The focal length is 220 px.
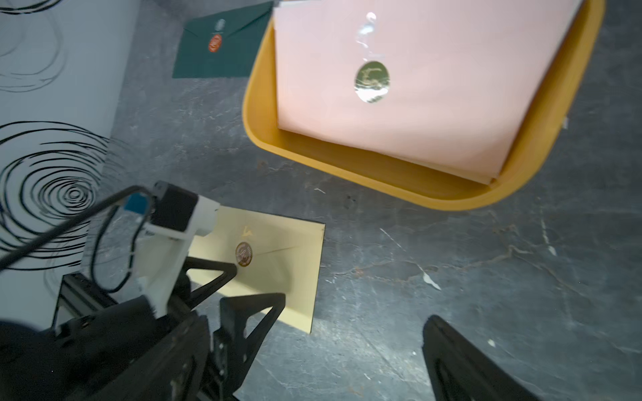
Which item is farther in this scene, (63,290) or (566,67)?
(63,290)

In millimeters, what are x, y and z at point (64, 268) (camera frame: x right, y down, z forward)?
(-593, 152, 531)

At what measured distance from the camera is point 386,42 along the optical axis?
177 mm

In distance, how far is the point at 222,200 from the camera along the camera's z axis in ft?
1.07

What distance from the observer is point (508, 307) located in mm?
170

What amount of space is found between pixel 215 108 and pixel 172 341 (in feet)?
1.17

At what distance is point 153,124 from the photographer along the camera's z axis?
44.6cm

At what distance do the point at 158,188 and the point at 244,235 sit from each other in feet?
0.44

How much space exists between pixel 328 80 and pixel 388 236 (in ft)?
0.49

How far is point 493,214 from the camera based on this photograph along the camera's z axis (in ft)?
0.60

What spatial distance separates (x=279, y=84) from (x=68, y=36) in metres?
0.61

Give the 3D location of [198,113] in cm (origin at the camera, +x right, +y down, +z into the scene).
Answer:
(-19.8, -13.7, 38.1)

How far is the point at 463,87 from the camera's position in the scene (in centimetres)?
15.9

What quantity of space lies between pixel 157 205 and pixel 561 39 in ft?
0.92

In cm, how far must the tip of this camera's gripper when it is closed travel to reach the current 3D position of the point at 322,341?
16.2

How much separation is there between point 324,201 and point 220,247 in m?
0.17

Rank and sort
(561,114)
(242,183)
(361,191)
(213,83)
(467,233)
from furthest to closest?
(213,83), (242,183), (361,191), (467,233), (561,114)

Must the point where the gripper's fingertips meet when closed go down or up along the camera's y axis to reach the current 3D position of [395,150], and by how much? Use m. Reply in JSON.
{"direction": "up", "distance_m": 0.092}

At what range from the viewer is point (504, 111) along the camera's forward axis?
0.15 metres

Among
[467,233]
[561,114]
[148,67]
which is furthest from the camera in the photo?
[148,67]

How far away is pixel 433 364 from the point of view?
3.51 inches

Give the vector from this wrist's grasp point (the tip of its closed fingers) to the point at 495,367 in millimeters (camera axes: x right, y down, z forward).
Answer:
(52, -5, -30)

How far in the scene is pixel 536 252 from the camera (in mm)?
167

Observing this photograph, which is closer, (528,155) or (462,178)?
(528,155)

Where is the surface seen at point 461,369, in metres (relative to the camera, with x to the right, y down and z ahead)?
(0.047, 0.051, 0.072)

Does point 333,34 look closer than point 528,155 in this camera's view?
No

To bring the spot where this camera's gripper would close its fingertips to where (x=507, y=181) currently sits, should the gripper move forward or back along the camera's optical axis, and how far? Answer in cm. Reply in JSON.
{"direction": "forward", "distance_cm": 3.4}
